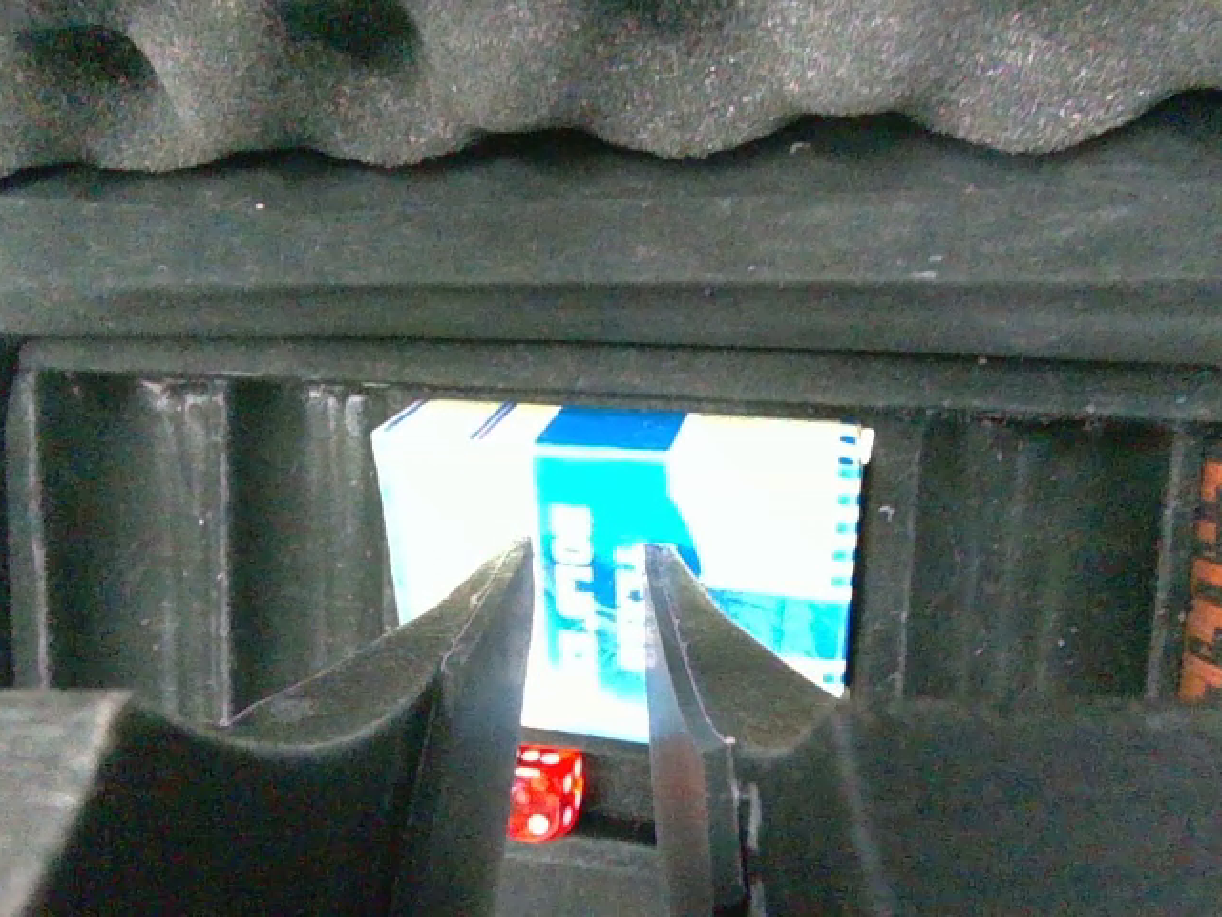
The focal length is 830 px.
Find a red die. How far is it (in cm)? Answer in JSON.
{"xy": [547, 789], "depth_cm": 18.1}
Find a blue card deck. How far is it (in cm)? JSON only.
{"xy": [749, 516], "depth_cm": 15.6}
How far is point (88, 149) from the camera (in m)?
0.154
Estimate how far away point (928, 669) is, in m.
0.165
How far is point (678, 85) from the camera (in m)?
0.125
